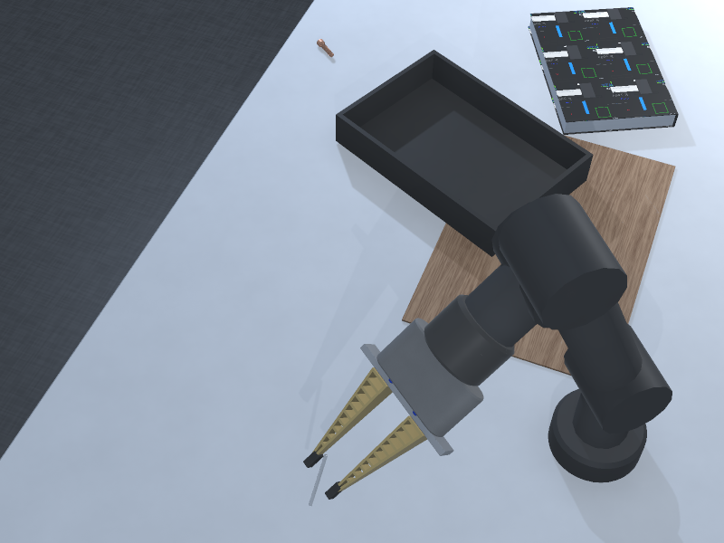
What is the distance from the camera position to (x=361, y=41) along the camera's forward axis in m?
1.491

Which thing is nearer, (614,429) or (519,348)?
(614,429)

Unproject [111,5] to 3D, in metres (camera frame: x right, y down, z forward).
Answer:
(-0.578, -0.614, 2.637)

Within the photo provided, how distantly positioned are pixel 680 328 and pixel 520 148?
11.74 inches

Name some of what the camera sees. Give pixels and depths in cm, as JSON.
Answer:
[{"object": "tray", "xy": [460, 147], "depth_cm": 136.6}]

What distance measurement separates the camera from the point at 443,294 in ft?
4.037

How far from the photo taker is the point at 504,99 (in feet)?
4.465

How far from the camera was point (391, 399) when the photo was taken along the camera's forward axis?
114.9cm

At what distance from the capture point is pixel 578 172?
4.284ft

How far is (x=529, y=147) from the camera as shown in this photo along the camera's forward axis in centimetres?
136.8

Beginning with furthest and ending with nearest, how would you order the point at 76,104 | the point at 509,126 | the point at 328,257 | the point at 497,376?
the point at 76,104
the point at 509,126
the point at 328,257
the point at 497,376

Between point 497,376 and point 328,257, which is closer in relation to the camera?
point 497,376

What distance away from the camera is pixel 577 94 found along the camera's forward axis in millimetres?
1404

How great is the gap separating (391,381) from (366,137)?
1.494ft

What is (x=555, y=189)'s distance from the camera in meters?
1.284

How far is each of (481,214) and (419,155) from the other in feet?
0.374

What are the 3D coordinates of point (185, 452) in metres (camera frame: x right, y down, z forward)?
(-0.171, 0.175, 1.107)

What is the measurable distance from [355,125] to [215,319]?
291 mm
